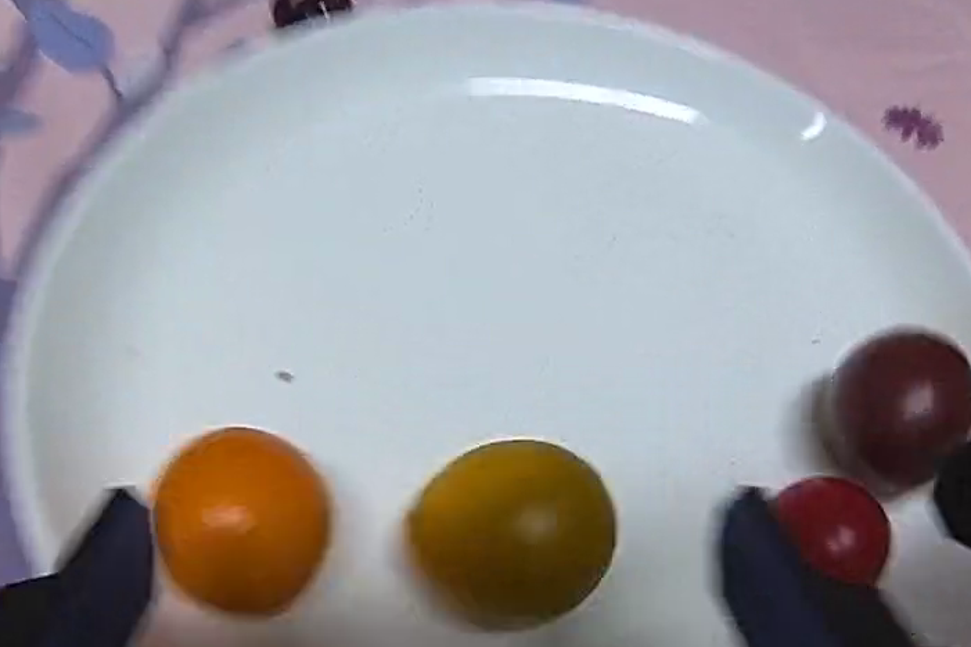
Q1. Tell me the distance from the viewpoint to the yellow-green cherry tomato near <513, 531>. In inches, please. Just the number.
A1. 6.1

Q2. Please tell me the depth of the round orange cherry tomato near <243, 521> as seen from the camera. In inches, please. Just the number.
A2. 5.9

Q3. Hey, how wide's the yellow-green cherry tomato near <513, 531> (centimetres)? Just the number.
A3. 4.1

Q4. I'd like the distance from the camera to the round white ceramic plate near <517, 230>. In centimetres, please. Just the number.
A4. 24.8

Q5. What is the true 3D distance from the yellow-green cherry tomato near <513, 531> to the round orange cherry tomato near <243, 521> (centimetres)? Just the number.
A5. 5.0

